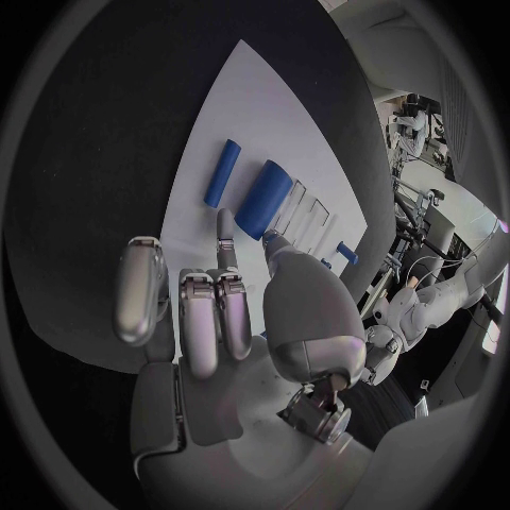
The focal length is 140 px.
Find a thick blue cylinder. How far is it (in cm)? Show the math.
Position in the image: (262, 200)
Edges: (249, 191), (278, 209)
Size in the image = √((278 - 249)² + (209 - 191)²) = 34 px
Physical size ≈ 3.1 cm
Depth = focal length × physical size / size in the image = 140 × 3.1 / 34 = 12.8 cm
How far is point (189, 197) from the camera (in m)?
0.126
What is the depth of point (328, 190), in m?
0.188
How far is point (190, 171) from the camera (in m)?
0.116
